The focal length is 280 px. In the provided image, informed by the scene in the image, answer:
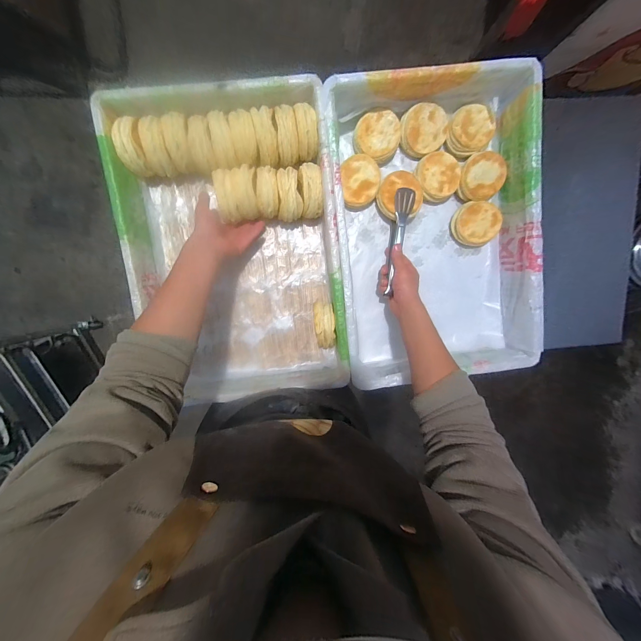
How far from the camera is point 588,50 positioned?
2.101ft

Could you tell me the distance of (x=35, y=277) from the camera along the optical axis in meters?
1.442

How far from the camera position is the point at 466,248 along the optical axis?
68.8 cm

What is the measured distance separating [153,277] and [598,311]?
1.140m

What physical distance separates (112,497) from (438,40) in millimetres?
2010

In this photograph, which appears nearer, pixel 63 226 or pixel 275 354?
pixel 275 354

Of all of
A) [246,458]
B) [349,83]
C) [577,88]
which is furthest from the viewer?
[577,88]

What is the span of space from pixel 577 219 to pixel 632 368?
155.7cm

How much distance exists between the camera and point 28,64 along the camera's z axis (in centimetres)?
118.8

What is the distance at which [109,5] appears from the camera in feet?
4.137

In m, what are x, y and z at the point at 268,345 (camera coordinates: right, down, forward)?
(-0.127, 0.061, 0.691)

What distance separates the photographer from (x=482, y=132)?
613 mm

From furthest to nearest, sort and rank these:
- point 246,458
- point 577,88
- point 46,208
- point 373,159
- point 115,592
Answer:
1. point 46,208
2. point 577,88
3. point 373,159
4. point 246,458
5. point 115,592

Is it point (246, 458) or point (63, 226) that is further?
point (63, 226)

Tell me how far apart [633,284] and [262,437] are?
68.17 inches

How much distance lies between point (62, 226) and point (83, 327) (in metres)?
0.508

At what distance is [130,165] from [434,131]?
61.9 centimetres

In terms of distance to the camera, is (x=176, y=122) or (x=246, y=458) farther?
(x=176, y=122)

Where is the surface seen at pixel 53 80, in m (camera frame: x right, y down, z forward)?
(-1.167, -1.049, 1.239)

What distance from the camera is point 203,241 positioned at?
1.631 ft

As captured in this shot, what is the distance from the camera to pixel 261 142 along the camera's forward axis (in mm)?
539

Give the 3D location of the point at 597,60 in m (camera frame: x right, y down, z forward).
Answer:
(0.669, -0.630, 0.685)

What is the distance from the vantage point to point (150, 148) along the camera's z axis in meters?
0.529
